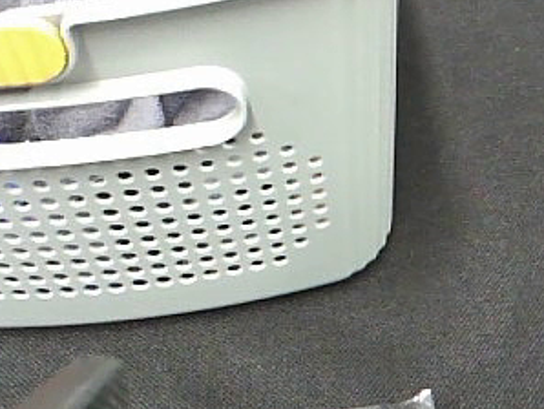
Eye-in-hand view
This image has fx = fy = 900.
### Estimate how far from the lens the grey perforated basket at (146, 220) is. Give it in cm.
Around 36.9 centimetres

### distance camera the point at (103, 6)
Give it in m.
Around 0.279 metres

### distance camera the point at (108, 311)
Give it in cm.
Around 41.9 centimetres

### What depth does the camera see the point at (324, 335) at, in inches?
Around 16.4 inches

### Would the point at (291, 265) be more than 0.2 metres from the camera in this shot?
Yes

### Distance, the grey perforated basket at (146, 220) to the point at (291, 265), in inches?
Around 2.9 inches

